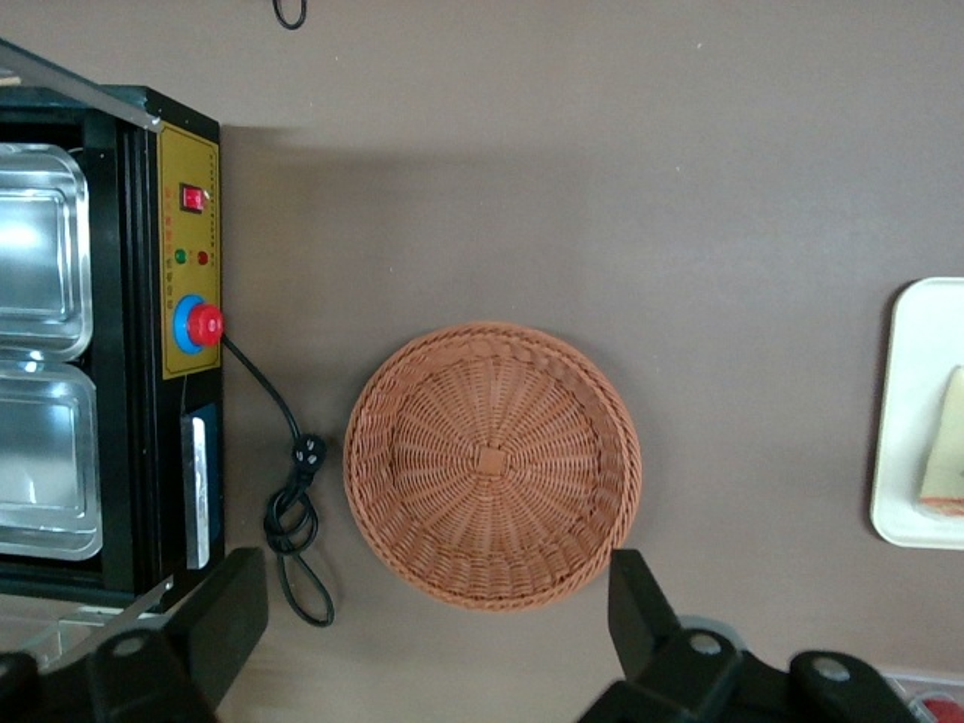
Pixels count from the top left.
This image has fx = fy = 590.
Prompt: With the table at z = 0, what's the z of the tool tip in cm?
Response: 45.0cm.

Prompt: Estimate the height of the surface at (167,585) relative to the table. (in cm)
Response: 11.9cm.

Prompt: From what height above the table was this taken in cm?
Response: 60.3cm.

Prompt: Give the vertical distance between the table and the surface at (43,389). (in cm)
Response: 11.2cm.

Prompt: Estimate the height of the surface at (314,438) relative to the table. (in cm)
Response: 2.0cm.

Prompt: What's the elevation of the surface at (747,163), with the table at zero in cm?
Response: 0.0cm.

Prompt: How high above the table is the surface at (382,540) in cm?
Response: 5.0cm.

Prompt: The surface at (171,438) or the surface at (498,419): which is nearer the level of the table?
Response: The surface at (498,419).

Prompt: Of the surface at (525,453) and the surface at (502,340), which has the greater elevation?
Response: The surface at (502,340).

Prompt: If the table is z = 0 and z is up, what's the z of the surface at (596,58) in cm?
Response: 0.0cm.

